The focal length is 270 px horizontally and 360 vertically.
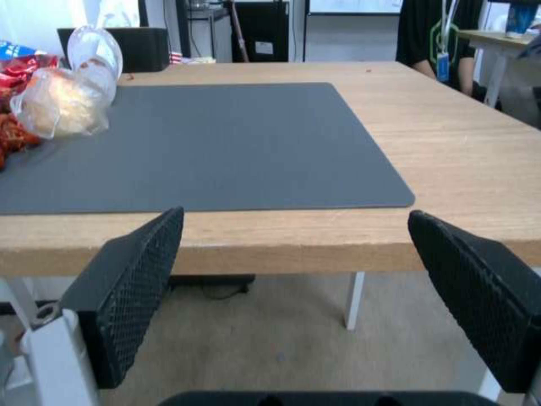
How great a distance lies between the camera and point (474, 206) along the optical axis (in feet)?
0.67

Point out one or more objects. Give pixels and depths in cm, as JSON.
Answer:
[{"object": "dark grey mat", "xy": [214, 141], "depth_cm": 31.8}]

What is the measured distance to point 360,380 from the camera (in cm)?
88.5

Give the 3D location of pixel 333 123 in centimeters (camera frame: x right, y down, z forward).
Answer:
(8.0, -7.9, 35.3)

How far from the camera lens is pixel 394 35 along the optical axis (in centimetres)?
264.6

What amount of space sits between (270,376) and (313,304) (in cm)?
30.1

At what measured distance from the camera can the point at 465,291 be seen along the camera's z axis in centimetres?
8.6

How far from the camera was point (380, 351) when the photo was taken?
960mm

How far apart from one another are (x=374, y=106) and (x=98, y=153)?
366 millimetres

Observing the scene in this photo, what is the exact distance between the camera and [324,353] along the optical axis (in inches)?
37.80

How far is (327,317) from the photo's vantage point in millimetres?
1072

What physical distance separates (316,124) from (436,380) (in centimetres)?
87.4

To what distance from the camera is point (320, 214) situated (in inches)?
8.05

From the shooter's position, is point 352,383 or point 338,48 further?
point 338,48

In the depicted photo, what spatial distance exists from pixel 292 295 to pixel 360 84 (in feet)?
2.61

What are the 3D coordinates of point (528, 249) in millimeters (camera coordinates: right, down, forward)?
(167, 22, 175)

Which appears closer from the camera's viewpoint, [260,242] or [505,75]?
[260,242]

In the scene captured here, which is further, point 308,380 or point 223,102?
point 308,380
